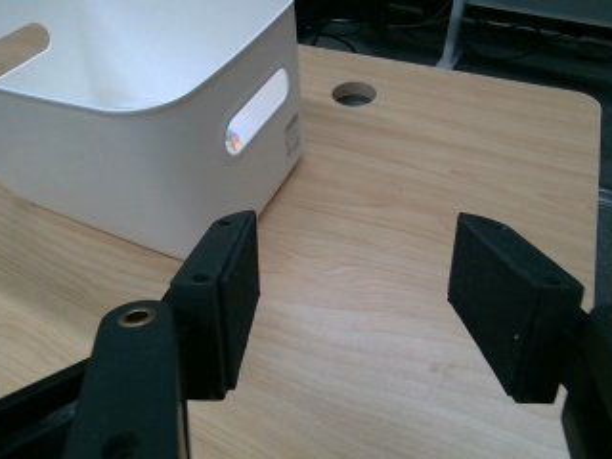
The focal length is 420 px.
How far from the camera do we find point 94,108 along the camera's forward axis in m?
0.209

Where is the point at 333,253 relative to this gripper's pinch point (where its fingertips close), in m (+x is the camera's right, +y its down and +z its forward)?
(0.009, 0.012, 0.213)

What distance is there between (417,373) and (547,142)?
0.271 m

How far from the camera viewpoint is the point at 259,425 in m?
0.249

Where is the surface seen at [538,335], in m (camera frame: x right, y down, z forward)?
(0.041, 0.019, 0.072)

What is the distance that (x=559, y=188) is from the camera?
0.352 meters

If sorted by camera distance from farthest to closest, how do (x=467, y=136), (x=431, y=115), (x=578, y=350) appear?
(x=431, y=115) > (x=467, y=136) > (x=578, y=350)

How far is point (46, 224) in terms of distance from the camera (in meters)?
0.370

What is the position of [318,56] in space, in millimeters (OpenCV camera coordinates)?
(16, -217, 520)

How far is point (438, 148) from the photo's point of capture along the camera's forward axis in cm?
39.5

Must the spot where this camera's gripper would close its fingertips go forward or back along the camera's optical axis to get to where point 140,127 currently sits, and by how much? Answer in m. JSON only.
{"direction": "forward", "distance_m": 0.103}

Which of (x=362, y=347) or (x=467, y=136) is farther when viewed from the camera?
(x=467, y=136)

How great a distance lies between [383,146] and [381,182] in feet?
0.167

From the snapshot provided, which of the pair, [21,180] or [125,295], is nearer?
[125,295]

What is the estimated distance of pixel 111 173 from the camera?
10.21 inches

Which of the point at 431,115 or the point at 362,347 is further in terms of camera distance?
the point at 431,115

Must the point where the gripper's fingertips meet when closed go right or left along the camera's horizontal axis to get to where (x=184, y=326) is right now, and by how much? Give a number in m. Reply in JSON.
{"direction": "left", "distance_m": 0.034}

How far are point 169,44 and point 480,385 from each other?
1.273 feet

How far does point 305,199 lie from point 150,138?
16.5cm

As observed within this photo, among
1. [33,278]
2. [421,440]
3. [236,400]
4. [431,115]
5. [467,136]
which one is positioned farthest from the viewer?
[431,115]

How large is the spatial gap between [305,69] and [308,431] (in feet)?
1.329

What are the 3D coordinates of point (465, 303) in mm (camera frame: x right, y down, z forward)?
(37, 17, 95)

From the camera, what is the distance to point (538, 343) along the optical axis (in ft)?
0.237

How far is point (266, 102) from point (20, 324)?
0.264 metres

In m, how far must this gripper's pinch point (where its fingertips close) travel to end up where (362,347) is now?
0.180

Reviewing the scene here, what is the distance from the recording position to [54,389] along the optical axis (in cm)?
6.5

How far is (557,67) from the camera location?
5.357 feet
